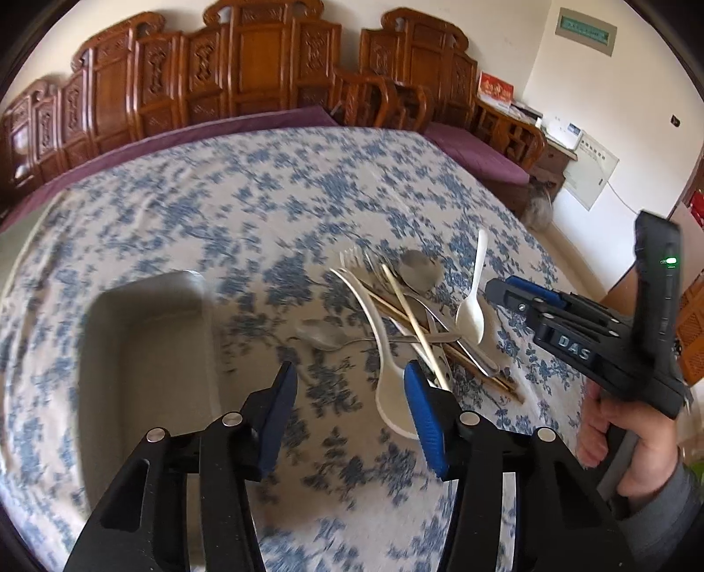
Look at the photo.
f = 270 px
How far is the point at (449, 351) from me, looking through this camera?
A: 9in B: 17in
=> A: 9in
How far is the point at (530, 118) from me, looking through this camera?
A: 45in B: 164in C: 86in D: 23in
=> A: 45in
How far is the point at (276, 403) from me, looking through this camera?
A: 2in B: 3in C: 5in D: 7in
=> B: 3in
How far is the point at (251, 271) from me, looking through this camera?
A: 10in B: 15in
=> A: 10in
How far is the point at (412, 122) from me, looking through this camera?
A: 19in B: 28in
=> B: 28in
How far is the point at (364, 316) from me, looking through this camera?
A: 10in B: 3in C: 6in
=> A: 10in
